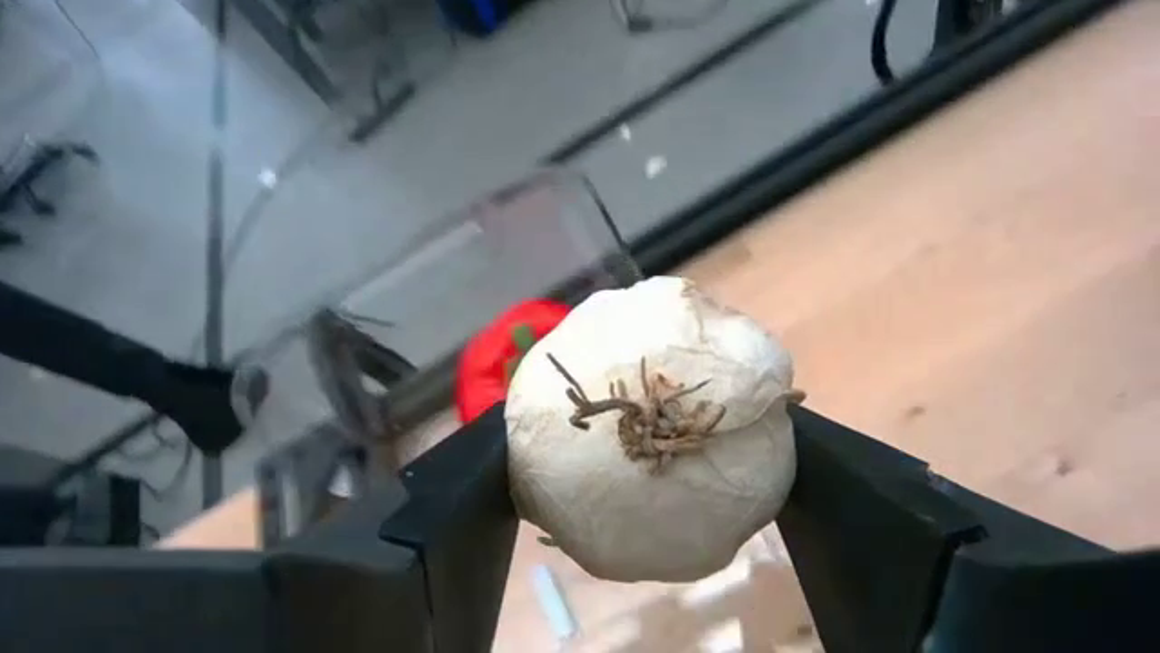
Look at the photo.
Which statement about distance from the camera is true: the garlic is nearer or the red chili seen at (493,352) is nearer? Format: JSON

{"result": "the garlic is nearer"}

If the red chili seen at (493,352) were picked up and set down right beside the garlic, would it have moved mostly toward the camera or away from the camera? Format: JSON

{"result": "toward the camera"}

